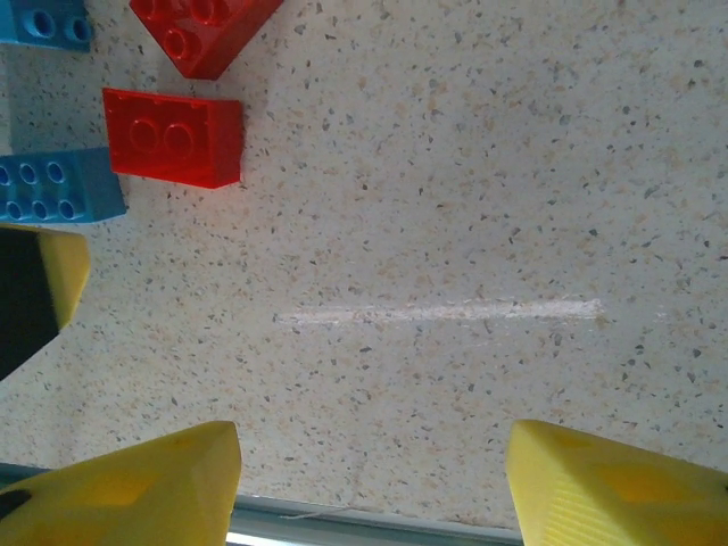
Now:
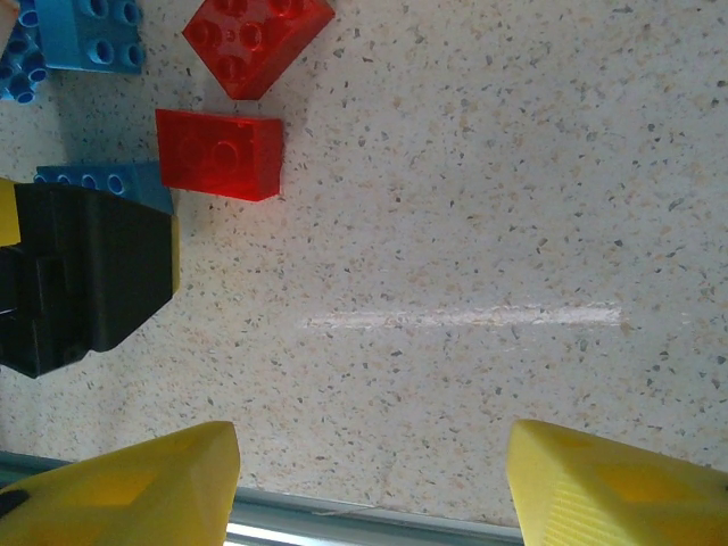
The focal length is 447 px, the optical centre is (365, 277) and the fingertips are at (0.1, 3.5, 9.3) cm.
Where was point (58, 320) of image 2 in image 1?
out of view
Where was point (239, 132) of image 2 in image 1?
[193, 113]
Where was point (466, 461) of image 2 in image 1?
[439, 460]
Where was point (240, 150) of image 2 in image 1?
[195, 133]
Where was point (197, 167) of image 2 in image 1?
[149, 152]
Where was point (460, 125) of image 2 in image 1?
[428, 108]
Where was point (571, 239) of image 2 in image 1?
[544, 228]
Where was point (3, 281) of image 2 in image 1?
out of view
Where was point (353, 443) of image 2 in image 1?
[322, 442]
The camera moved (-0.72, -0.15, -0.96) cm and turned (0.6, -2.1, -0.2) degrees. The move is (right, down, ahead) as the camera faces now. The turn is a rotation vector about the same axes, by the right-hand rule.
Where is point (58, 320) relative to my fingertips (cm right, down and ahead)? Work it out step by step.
Match in image 1: out of view, so can't triangulate
Depth ≈ 15.2 cm
Right of the camera ≈ -10.6 cm
Down from the camera ≈ 1.5 cm
Offset = (right, down, depth) - fingertips = (-10.6, 1.5, 15.2) - (0.1, 3.5, 9.3) = (-10.7, -2.0, 5.9) cm
Would the fingertips close on that exact spot? no
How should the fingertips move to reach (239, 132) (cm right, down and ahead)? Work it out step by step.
Match in image 1: (193, 113)
Lens distortion: small
Corrected for the turn = (193, 113) rotated by (-0.6, 2.1, 0.2) degrees = (213, 120)
Shift in x = 213 - 239 = -26 px
Pixels from centre = 213 - 365 = -152 px
Depth = (focal length × move right - pixels from centre × move ahead) / shift = (447 × (-0.72) - (-152) × (-0.96)) / (-26) = (-321.84 - 145.92) / (-26) = -467.76 / (-26) = 18.0 cm
Right of the camera = (x - centre x) × depth / focal length = (239 - 365) × 18.0 / 447 = -5.1 cm
Down from the camera = (y - centre y) × depth / focal length = (132 - 277) × 18.0 / 447 = -5.8 cm
Offset = (right, down, depth) - fingertips = (-5.1, -5.8, 18.0) - (0.1, 3.5, 9.3) = (-5.2, -9.3, 8.7) cm
Would the fingertips close on that exact spot? no
